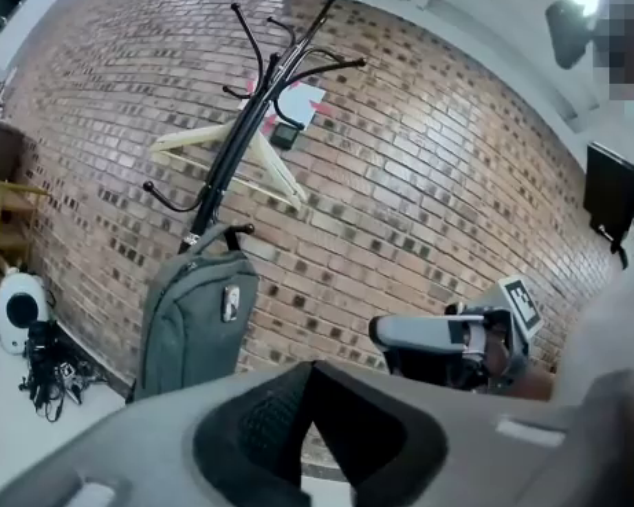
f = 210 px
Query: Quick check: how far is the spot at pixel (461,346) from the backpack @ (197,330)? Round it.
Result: I get 14 inches.
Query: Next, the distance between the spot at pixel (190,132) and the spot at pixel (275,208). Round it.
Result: Just about 15 inches.
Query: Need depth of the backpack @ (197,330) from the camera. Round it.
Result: Depth: 12 inches.
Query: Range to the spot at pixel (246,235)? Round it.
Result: About 29 inches from the camera.
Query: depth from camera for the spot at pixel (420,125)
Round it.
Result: I'd estimate 30 inches.
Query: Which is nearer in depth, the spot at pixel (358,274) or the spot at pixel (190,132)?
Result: The spot at pixel (190,132) is closer to the camera.
